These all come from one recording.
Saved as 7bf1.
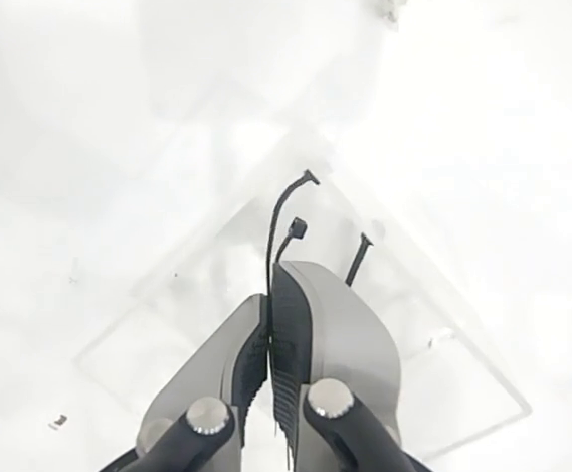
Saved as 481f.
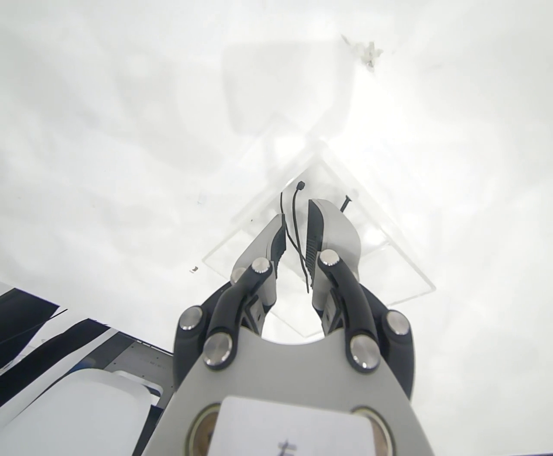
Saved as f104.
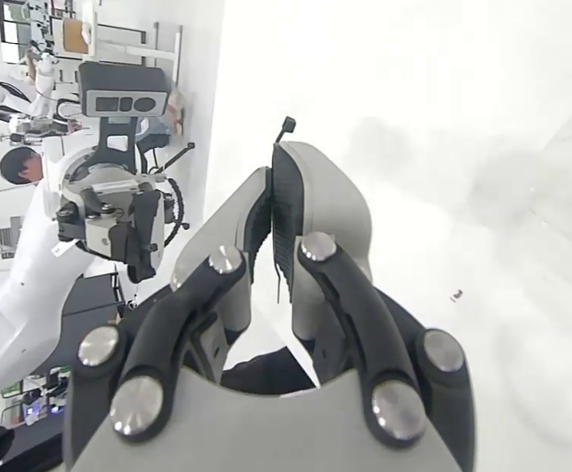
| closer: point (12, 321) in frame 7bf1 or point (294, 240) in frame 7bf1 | point (294, 240) in frame 7bf1 |
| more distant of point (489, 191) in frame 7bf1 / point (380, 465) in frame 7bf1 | point (489, 191) in frame 7bf1 |
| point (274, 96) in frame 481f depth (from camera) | 4.1 inches |
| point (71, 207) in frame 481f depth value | 6.6 inches |
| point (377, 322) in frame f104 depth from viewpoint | 3.0 inches |
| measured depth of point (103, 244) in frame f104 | 9.5 inches |
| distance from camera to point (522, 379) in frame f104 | 9.8 inches |
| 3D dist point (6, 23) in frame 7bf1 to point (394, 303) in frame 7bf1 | 5.9 inches |
